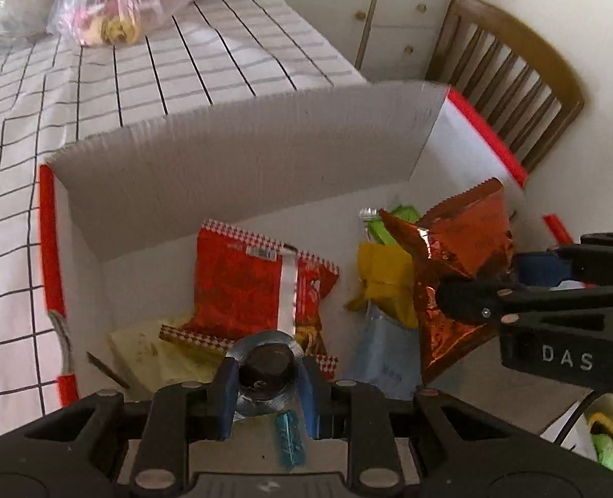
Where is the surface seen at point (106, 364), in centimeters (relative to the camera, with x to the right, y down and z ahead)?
(-10.6, 6.0, 17.6)

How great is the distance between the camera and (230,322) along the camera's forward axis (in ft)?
0.623

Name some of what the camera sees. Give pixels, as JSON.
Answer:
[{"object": "small round clear-wrapped snack", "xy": [269, 367]}]

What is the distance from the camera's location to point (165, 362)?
0.601 feet

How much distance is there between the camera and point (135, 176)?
0.208 metres

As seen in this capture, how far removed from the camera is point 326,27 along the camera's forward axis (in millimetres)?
764

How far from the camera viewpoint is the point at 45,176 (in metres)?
0.164

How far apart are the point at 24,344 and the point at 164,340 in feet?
0.413

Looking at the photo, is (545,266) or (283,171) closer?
(545,266)

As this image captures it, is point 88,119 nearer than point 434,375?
No

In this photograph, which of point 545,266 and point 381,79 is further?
point 381,79

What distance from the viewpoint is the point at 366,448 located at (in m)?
0.067

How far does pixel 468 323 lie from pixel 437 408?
103mm

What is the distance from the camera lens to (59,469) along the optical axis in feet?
0.165

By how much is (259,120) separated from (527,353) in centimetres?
18.7

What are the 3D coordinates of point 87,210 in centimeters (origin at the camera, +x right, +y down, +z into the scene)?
(-13.4, -2.6, 20.8)

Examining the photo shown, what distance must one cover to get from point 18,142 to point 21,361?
244 millimetres

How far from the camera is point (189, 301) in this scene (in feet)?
0.821
